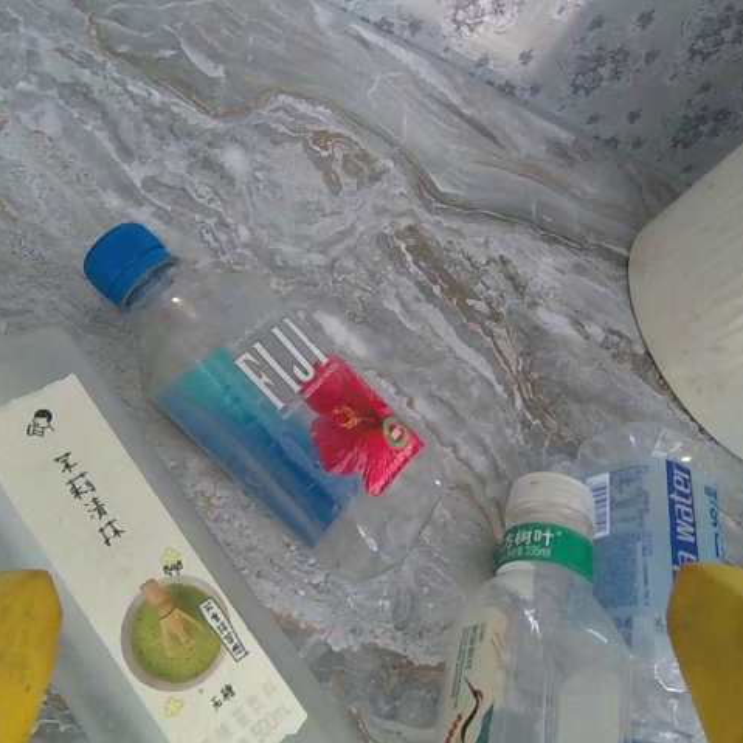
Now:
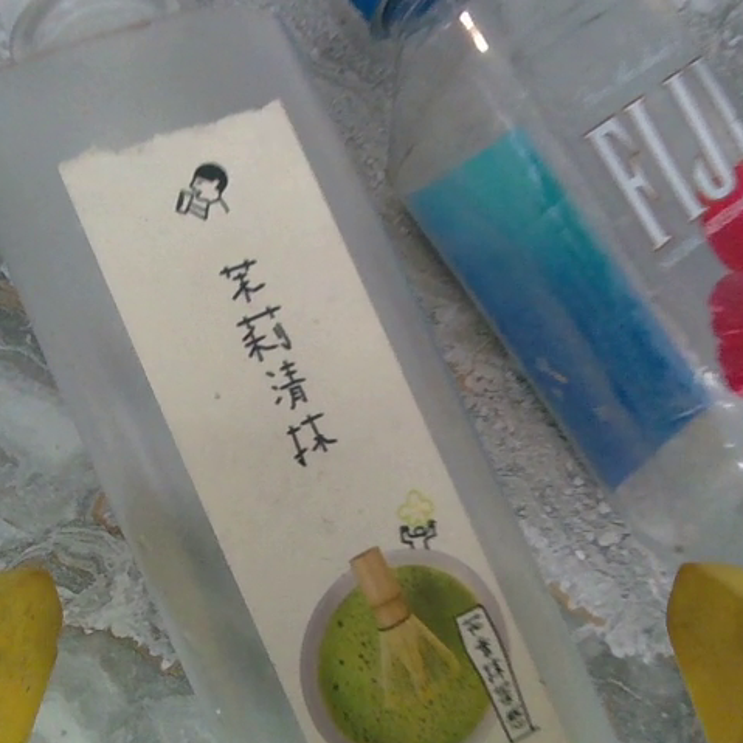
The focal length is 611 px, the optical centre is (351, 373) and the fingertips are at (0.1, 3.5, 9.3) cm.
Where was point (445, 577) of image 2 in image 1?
[191, 587]
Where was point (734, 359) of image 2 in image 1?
[327, 456]
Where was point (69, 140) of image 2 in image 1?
out of view
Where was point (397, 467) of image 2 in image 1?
[158, 538]
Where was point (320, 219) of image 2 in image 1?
[102, 427]
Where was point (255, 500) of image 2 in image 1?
[86, 567]
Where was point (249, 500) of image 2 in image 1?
[83, 568]
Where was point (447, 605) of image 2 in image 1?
[193, 600]
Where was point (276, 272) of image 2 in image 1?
[83, 455]
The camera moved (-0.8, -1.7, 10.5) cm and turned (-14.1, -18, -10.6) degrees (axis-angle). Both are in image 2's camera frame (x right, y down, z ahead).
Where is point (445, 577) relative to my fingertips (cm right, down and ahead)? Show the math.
In image 1: (191, 587)
Lens distortion: small
Corrected for the turn = (191, 587) rotated by (14.1, 18, 10.6) degrees = (369, 411)
Parallax in y = 411 − 577 = -166 px
Pixels from centre = 411 − 373 = 38 px
Depth = (focal length × move down − pixels from centre × move ahead) / parallax = (611 × (-1.7) − 38 × 10.5) / (-166) = (-1038.7 − 399) / (-166) = -1437.7 / (-166) = 8.7 cm
Right of the camera = (x − centre x) × depth / focal length = (445 − 351) × 8.7 / 611 = 1.3 cm
Down from the camera = (y − centre y) × depth / focal length = (577 − 373) × 8.7 / 611 = 2.9 cm
Offset = (right, down, depth) − fingertips = (1.3, 2.9, 8.7) − (0.1, 3.5, 9.3) = (1.2, -0.6, -0.6) cm
Is that point where the fingertips would close? yes
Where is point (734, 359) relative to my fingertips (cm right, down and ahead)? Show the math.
In image 1: (327, 456)
Lens distortion: small
Corrected for the turn = (327, 456) rotated by (14.1, 18, 10.6) degrees = (522, 317)
Parallax in x = 522 − 734 = -212 px
Pixels from centre = 522 − 351 = 171 px
Depth = (focal length × move right − pixels from centre × move ahead) / parallax = (611 × (-0.8) − 171 × 10.5) / (-212) = (-488.8 − 1795.5) / (-212) = -2284.3 / (-212) = 10.8 cm
Right of the camera = (x − centre x) × depth / focal length = (734 − 351) × 10.8 / 611 = 6.8 cm
Down from the camera = (y − centre y) × depth / focal length = (359 − 373) × 10.8 / 611 = -0.2 cm
Offset = (right, down, depth) − fingertips = (6.8, -0.2, 10.8) − (0.1, 3.5, 9.3) = (6.7, -3.7, 1.5) cm
Is that point where the fingertips would close? no
